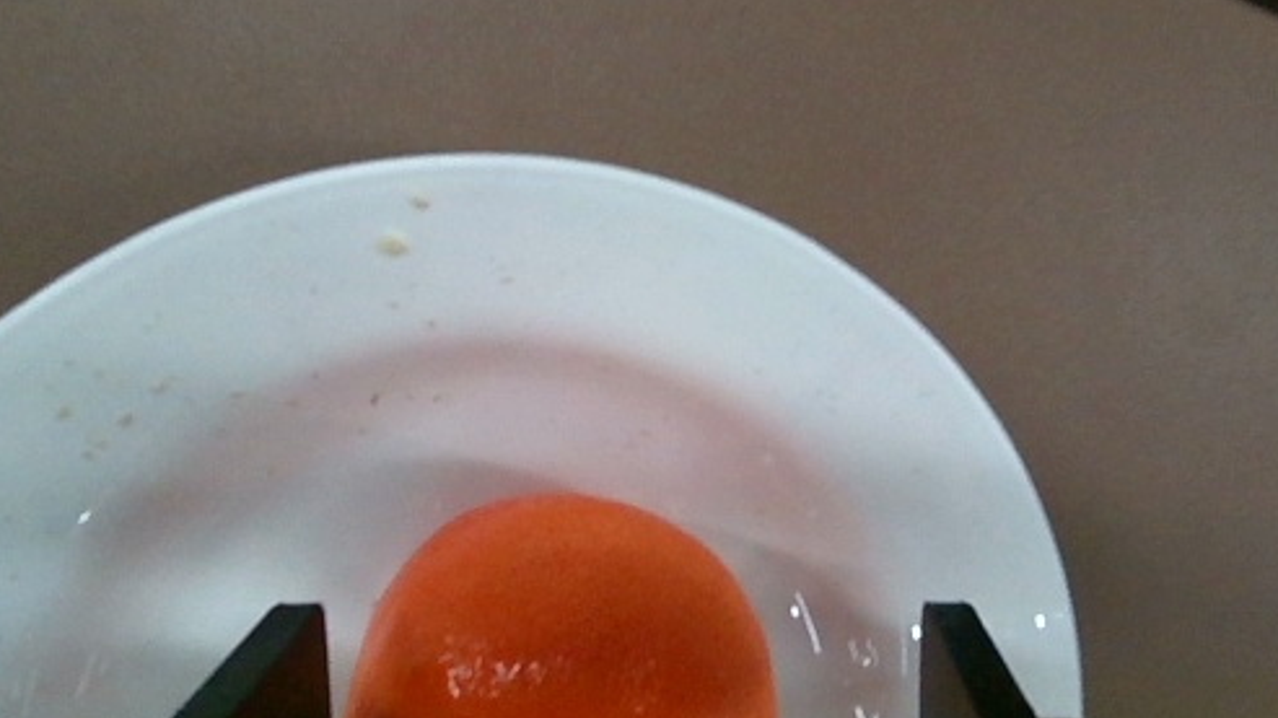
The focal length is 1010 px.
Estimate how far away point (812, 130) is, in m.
0.211
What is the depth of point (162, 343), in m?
0.157
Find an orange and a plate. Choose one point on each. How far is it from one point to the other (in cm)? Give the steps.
Orange: at (563, 693), depth ≈ 14.6 cm
Plate: at (224, 426), depth ≈ 16.6 cm
Gap in the image plane ≈ 6.9 cm
Depth gap = 16.6 - 14.6 = 2.0 cm
Distance = sqrt(gap in the image plane^2 + depth gap^2) = sqrt(6.9^2 + 2.0^2) = 7.2 cm
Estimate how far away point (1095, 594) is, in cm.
23.2
